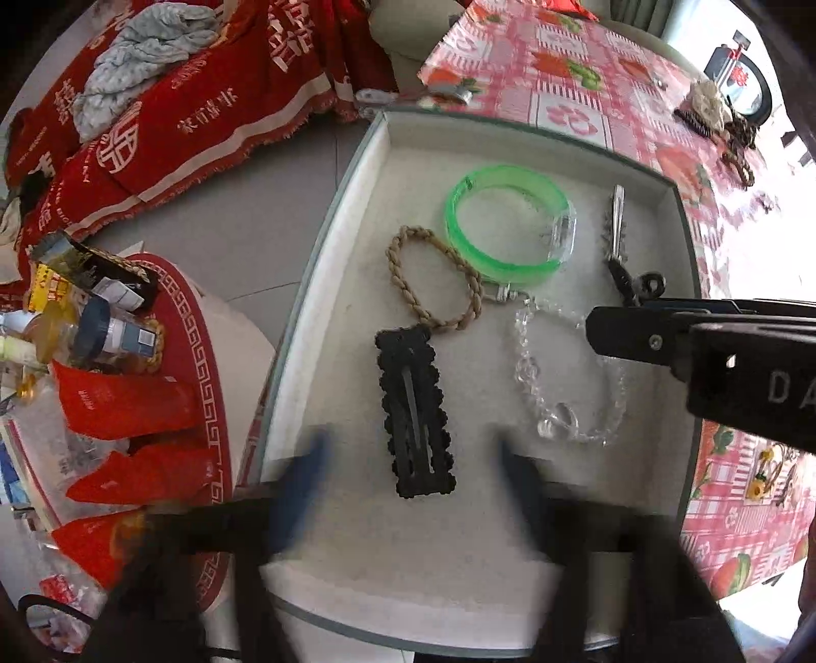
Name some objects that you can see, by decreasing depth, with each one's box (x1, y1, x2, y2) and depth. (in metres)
- green plastic bracelet: [445, 165, 575, 284], 0.161 m
- black hair clip: [375, 325, 455, 498], 0.143 m
- clear bead bracelet: [514, 296, 626, 445], 0.141 m
- white shallow tray: [256, 111, 699, 656], 0.129 m

